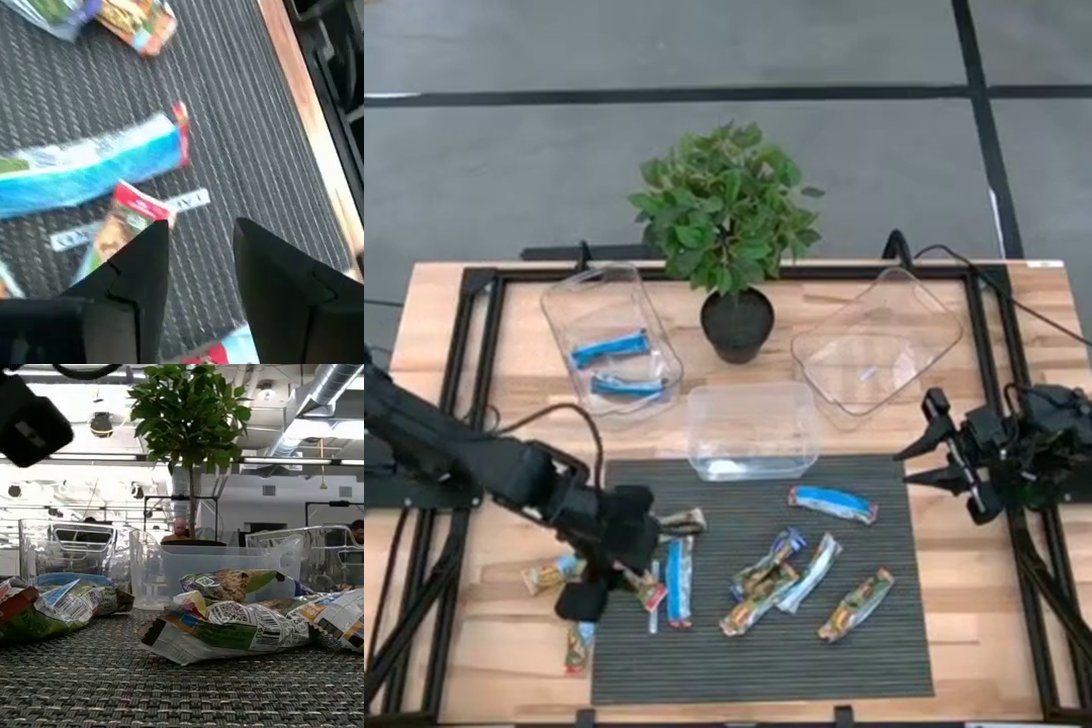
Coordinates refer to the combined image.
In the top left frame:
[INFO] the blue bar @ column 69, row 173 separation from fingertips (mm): 103
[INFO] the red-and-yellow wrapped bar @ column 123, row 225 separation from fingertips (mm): 87
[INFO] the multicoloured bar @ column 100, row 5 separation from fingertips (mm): 174
